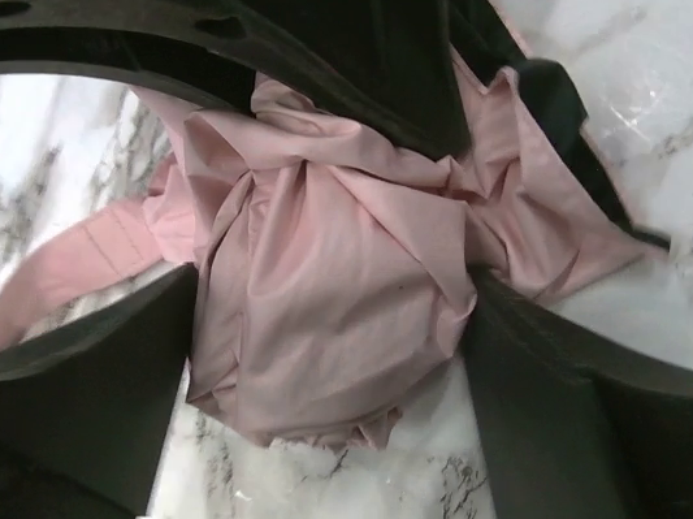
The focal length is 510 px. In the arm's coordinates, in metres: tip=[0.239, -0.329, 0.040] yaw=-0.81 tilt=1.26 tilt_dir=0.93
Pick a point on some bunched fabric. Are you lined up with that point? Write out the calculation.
Bunched fabric: pixel (323, 276)
Where the gripper would land if lowered straight down: (330, 281)
Gap right in the image ~ 0.018 m
Gap up in the image ~ -0.007 m
Image right, in the arm's axes = (cos(yaw), sin(yaw)) = (cos(-0.81), sin(-0.81)) = (0.689, -0.724)
Image up, in the arm's axes = (-sin(yaw), cos(yaw)) = (0.724, 0.689)
Move = gap right * image right + gap up * image up = 0.018 * (0.689, -0.724) + (-0.007) * (0.724, 0.689) = (0.007, -0.018) m
Target = tip + move = (0.239, -0.329) + (0.007, -0.018) = (0.246, -0.347) m
Length of the move = sqrt(0.007**2 + (-0.018)**2) = 0.019 m
Lined up (within 0.02 m)? 0.019 < 0.02, so yes
